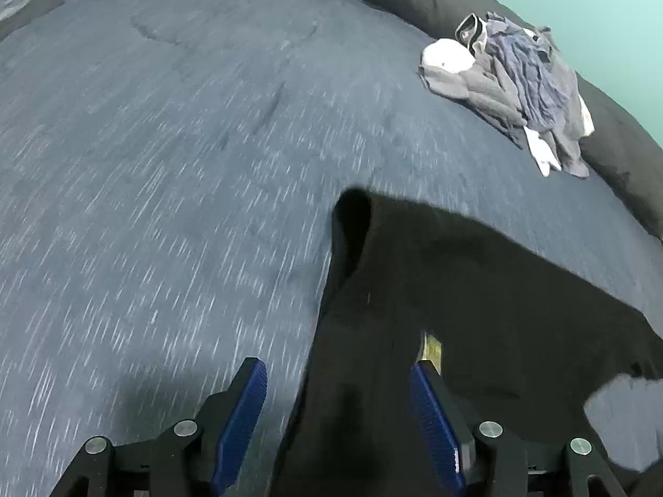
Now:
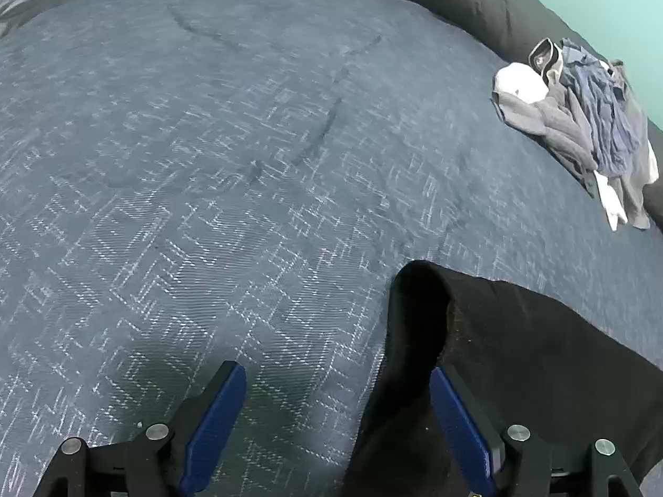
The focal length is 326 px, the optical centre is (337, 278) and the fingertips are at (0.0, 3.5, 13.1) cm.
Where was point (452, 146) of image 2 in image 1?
[378, 112]
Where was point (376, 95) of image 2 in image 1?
[312, 78]
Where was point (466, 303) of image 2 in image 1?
[386, 216]
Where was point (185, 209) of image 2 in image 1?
[176, 168]
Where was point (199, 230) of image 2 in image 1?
[188, 181]
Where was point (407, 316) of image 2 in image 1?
[344, 227]
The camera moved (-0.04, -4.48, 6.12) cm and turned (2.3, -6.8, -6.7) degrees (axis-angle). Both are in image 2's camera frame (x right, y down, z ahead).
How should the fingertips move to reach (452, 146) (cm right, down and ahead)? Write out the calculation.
Match in image 1: (378, 112)
Lens distortion: too large to triangulate
Estimated depth ≈ 28.5 cm
Right of the camera ≈ 11.2 cm
Down from the camera ≈ -12.9 cm
Offset = (right, down, depth) - fingertips = (11.2, -12.9, 28.5) - (0.0, 3.5, 13.1) = (11.2, -16.4, 15.4) cm
Would closing now pinch that exact spot? no
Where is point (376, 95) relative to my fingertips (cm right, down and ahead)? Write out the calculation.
Match in image 1: (312, 78)
Lens distortion: too large to triangulate
Estimated depth ≈ 27.4 cm
Right of the camera ≈ 3.7 cm
Down from the camera ≈ -17.4 cm
Offset = (right, down, depth) - fingertips = (3.7, -17.4, 27.4) - (0.0, 3.5, 13.1) = (3.7, -20.9, 14.3) cm
Would closing now pinch that exact spot? no
